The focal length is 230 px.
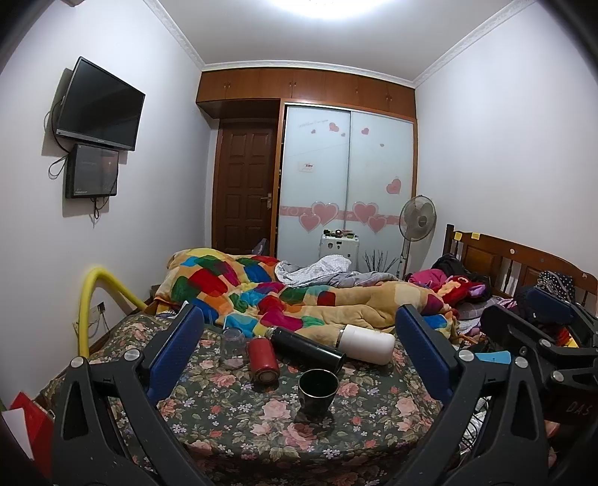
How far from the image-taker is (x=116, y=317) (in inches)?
46.03

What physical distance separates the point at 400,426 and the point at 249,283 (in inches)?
38.77

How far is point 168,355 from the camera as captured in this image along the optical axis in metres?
0.074

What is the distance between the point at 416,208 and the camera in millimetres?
1853

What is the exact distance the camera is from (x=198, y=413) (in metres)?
0.320

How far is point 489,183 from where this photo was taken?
45.27 inches

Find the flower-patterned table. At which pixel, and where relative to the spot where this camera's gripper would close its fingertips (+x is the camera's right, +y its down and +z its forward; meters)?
[232,423], offset (-0.125, 0.304, 0.183)

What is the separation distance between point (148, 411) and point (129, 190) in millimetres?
1795

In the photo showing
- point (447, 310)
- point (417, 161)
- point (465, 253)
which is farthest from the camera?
point (417, 161)

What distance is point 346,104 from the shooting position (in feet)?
7.078

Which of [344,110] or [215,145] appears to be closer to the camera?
[344,110]

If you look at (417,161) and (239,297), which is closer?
(239,297)

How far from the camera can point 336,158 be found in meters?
2.297

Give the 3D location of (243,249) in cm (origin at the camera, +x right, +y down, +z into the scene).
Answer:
(-76.5, 11.7, 304.5)

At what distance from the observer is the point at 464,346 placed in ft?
2.549

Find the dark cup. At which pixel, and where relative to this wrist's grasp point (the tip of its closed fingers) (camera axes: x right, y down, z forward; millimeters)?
[318, 389], offset (36, 250, 244)

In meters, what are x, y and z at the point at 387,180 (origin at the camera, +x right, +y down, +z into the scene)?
(0.951, -0.659, 2.323)

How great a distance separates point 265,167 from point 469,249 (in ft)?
8.155

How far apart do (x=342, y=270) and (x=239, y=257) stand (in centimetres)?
66.9
